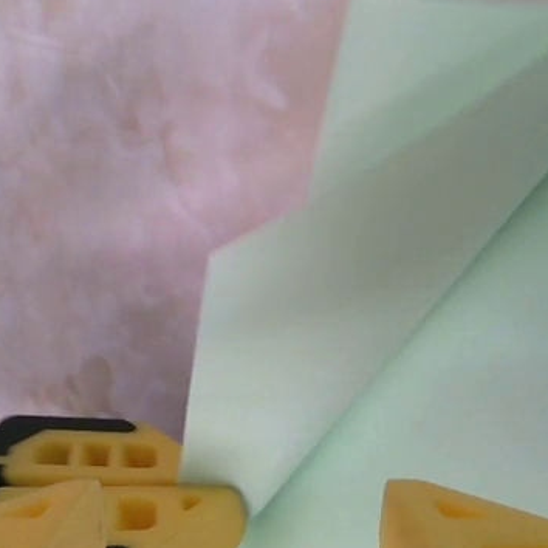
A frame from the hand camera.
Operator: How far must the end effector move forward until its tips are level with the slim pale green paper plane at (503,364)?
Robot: About 4.0 centimeters, forward only.
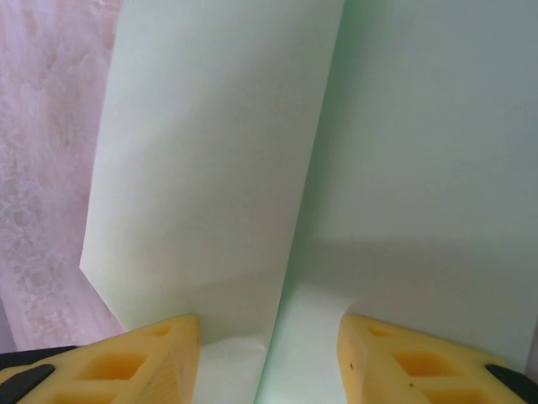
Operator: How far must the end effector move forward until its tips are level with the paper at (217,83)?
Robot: About 2.6 centimeters, forward only.
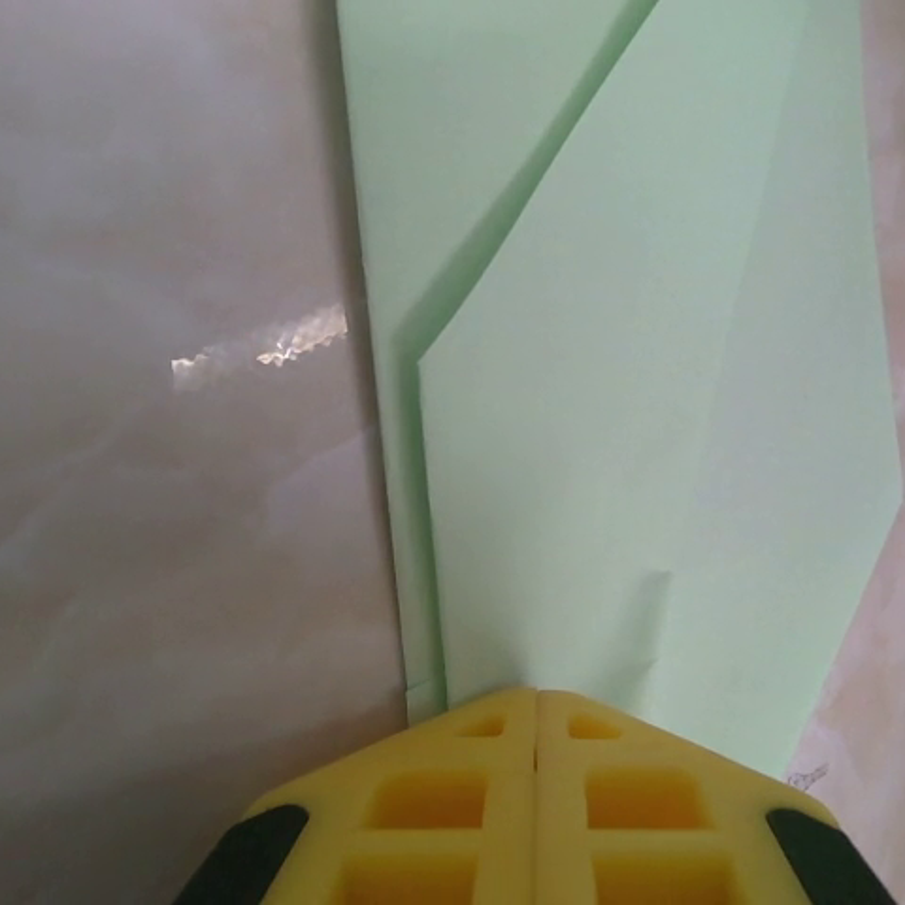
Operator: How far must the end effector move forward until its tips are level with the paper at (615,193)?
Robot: About 2.9 centimeters, forward only.
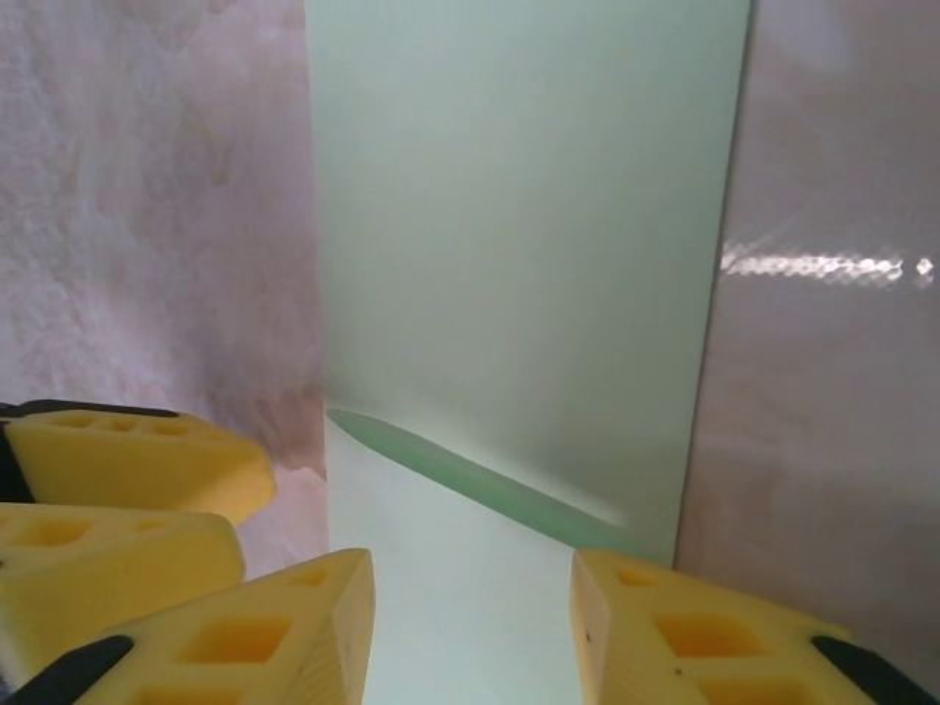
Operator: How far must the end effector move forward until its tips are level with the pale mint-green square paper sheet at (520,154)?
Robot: About 3.3 centimeters, forward only.
